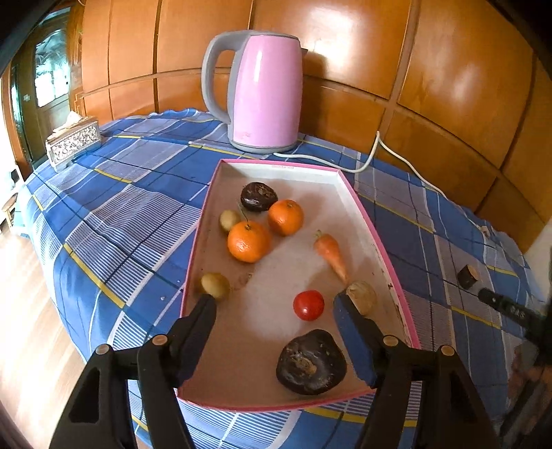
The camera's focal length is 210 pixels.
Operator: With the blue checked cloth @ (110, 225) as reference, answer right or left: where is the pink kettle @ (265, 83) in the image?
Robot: Right
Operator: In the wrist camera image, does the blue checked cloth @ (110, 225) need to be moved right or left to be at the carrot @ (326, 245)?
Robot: Right
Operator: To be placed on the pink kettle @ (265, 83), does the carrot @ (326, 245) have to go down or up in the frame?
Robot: Up
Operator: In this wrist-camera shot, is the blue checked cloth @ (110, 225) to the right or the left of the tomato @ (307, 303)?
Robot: Left
